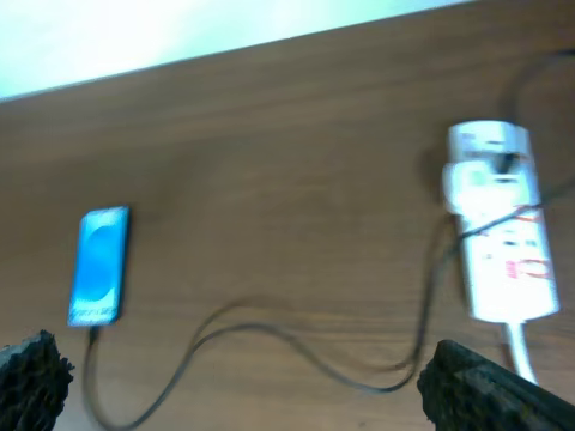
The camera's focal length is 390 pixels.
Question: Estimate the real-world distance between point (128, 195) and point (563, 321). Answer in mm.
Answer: 528 mm.

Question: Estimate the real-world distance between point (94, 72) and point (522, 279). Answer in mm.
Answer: 668 mm.

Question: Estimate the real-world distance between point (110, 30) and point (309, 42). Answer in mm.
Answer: 292 mm.

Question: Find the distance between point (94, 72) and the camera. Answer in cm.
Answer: 62.6 cm.

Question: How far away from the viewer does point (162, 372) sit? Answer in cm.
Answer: 44.8 cm.

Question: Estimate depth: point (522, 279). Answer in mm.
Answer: 379 mm.

